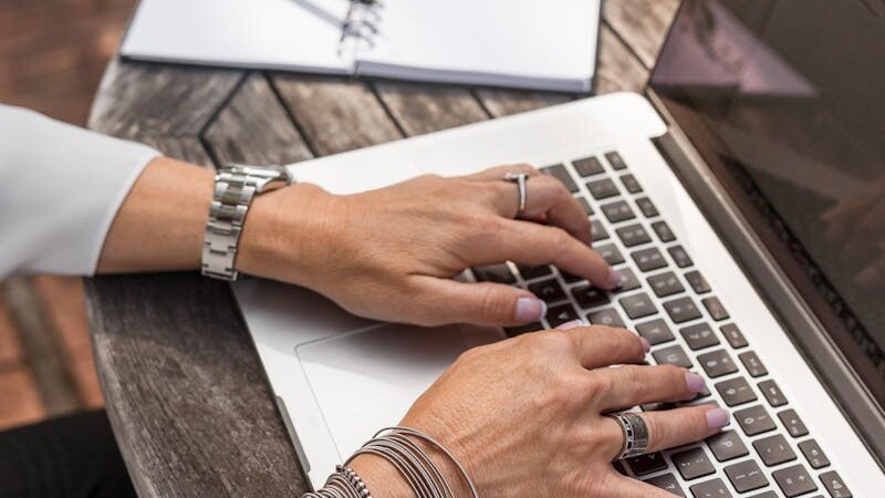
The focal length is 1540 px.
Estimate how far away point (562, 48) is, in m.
0.875
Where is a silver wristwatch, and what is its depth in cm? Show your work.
Pixel: (235, 213)
Endpoints: (205, 275), (256, 166)
Size in pixels = √((256 - 205)² + (275 - 166)²) = 120 px
Physical size ≈ 6.0 cm
Distance from the camera = focal length × physical size / size in pixels = 1540 × 6.0 / 120 = 77.0 cm
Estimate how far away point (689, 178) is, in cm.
82.2
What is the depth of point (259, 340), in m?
0.747
